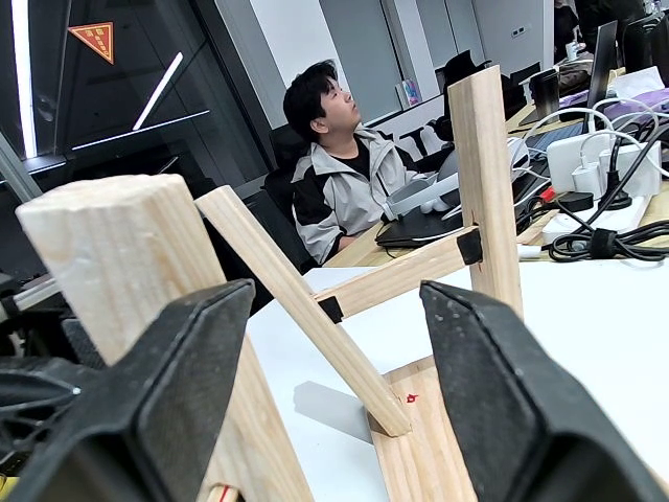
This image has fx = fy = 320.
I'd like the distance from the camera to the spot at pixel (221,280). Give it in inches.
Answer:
Depth: 4.2in.
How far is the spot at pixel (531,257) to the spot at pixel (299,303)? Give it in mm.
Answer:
They're about 353mm apart.
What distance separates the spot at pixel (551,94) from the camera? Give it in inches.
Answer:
Around 42.4in.
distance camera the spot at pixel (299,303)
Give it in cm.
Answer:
About 20.2cm.
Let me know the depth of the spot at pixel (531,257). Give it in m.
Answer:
The spot at pixel (531,257) sits about 0.414m away.
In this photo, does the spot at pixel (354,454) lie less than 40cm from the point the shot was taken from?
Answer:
yes
